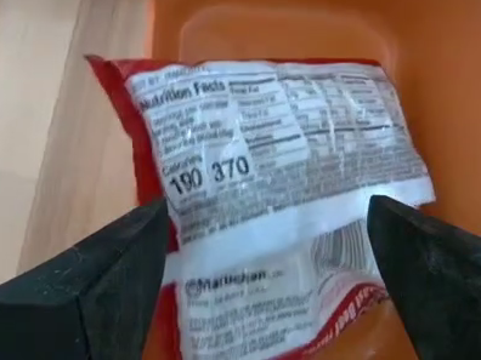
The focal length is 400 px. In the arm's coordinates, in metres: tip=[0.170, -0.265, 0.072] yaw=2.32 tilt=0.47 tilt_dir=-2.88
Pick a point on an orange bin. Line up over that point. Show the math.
Orange bin: pixel (473, 83)
Spot straight below the gripper: (258, 211)
Offset right in the picture ≈ 0.090 m
Offset up in the picture ≈ 0.046 m
Picture right, in the arm's axes = (cos(yaw), sin(yaw)) = (cos(2.32), sin(2.32)) = (-0.681, 0.732)
Picture up, in the arm's axes = (-sin(yaw), cos(yaw)) = (-0.732, -0.681)
Move = offset right × picture right + offset up × picture up = 0.090 × (-0.681, 0.732) + 0.046 × (-0.732, -0.681) = (-0.095, 0.035) m
Target = tip + move = (0.170, -0.265) + (-0.095, 0.035) = (0.075, -0.230) m
Length of the move = √((-0.095)² + 0.035²) = 0.101 m
Lined up to begin with (within 0.02 m)? 0.101 ≥ 0.02, so no
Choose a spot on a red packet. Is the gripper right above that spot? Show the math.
Red packet: pixel (265, 172)
Spot straight below the gripper: (258, 211)
Offset right in the picture ≈ 0.003 m
Offset up in the picture ≈ 0.012 m
Picture right, in the arm's axes = (cos(yaw), sin(yaw)) = (cos(2.32), sin(2.32)) = (-0.681, 0.732)
Picture up, in the arm's axes = (-sin(yaw), cos(yaw)) = (-0.732, -0.681)
Move = offset right × picture right + offset up × picture up = 0.003 × (-0.681, 0.732) + 0.012 × (-0.732, -0.681) = (-0.011, -0.006) m
Target = tip + move = (0.170, -0.265) + (-0.011, -0.006) = (0.159, -0.271) m
Length of the move = √((-0.011)² + (-0.006)²) = 0.013 m
Lined up (within 0.02 m)? 0.013 < 0.02, so yes
